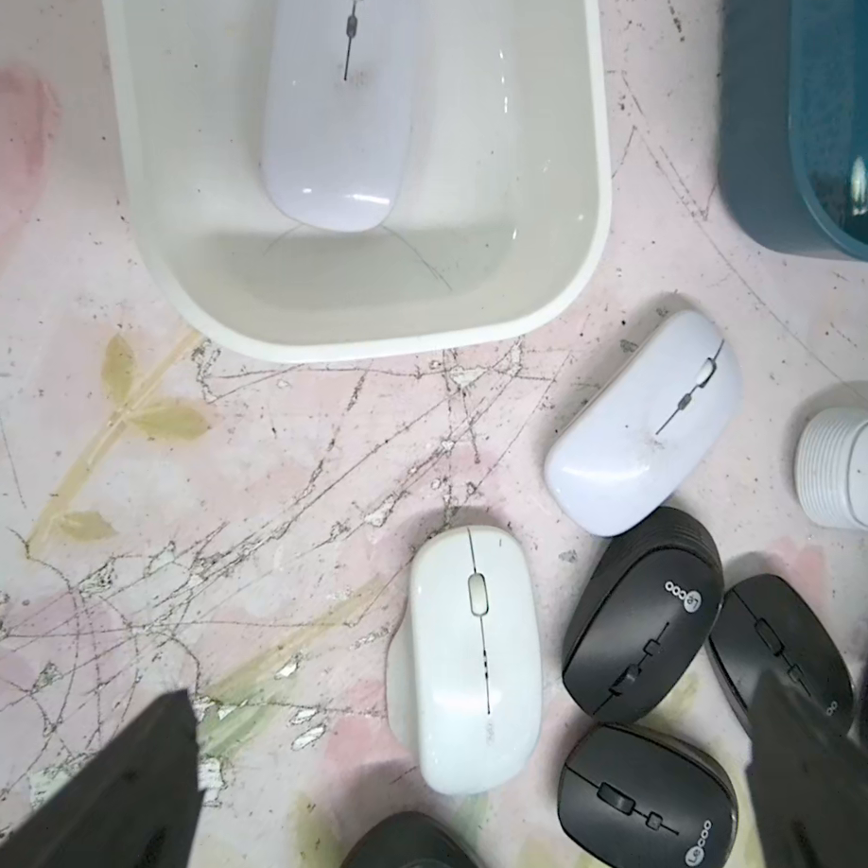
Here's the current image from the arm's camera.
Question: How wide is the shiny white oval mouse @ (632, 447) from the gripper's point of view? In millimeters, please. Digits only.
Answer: 56

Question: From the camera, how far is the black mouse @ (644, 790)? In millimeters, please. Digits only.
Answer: 294

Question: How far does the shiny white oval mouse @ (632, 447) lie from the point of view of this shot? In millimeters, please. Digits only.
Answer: 287

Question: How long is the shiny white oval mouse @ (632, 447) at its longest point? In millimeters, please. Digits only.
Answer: 108

